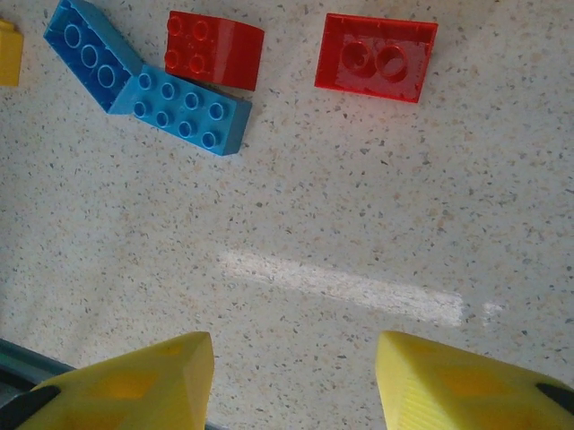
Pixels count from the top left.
**Question:** I'd like to know how much farther the red brick at column 216, row 49 is than the spot at pixel column 134, row 365 from where the camera is. Use cm.
**Answer:** 10.9 cm

**Question:** I'd like to know how much farther the spot at pixel column 94, row 352 is than the spot at pixel column 473, row 262 from where the camera is. Use cm.
**Answer:** 13.0 cm

**Question:** I'd like to know how much farther the spot at pixel column 348, row 202 is than the spot at pixel column 422, row 19 from where the camera is. Use cm.
**Answer:** 3.5 cm

**Question:** I'd like to know how much farther the spot at pixel column 410, row 311 is than the spot at pixel column 556, row 149 from where the camera is. Use cm.
**Answer:** 4.3 cm

**Question:** At what distance from the camera does the worktop at column 359, row 225 appear in cm?
**Answer:** 19.9 cm

